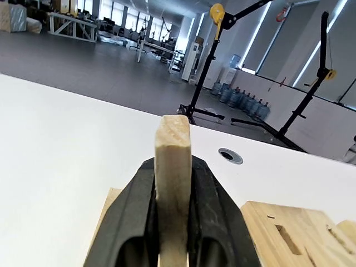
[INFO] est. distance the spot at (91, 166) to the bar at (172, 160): 21 centimeters
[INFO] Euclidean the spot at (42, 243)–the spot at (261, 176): 36 centimeters
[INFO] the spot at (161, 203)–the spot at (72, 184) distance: 18 centimeters
